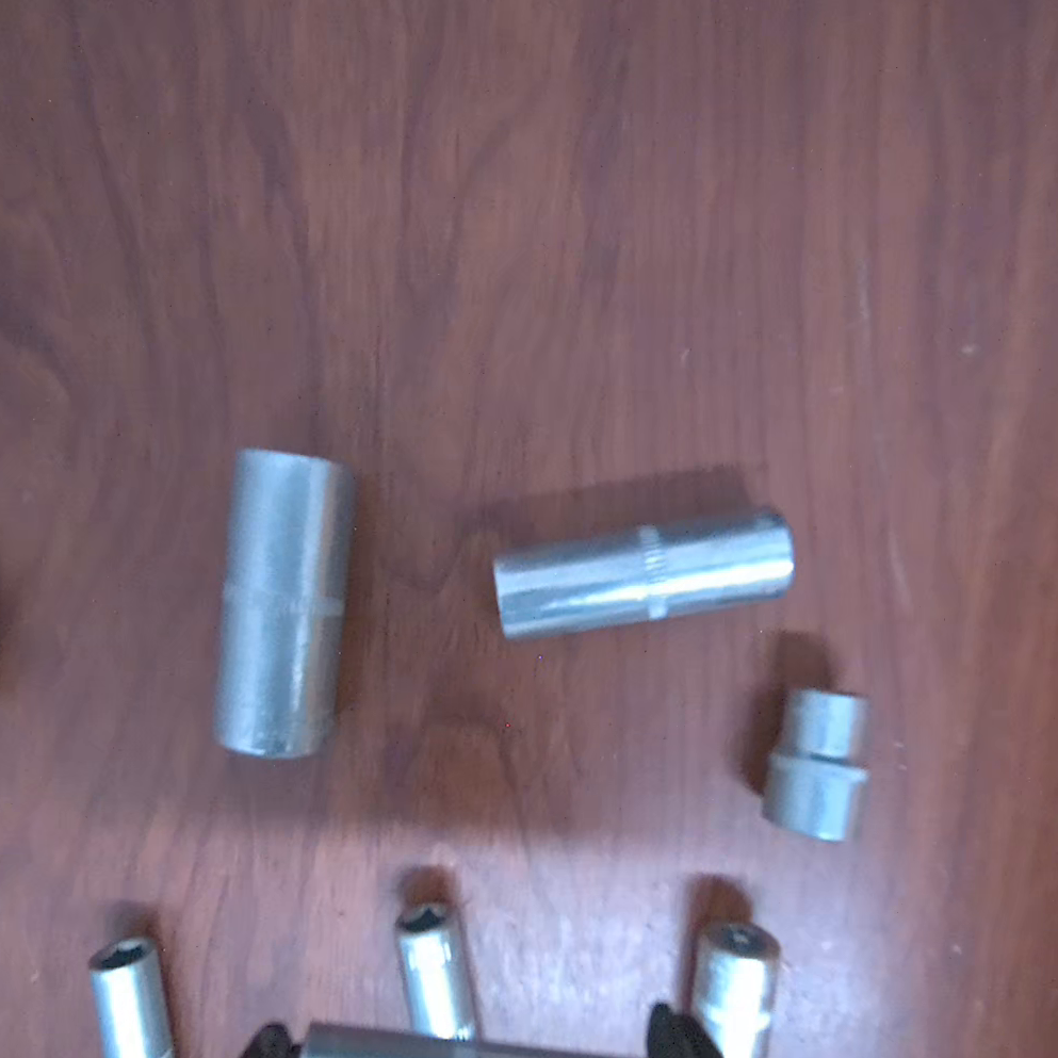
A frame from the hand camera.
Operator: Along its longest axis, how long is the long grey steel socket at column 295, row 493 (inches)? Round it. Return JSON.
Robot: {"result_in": 2}
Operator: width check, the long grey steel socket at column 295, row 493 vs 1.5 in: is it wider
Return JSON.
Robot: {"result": false}
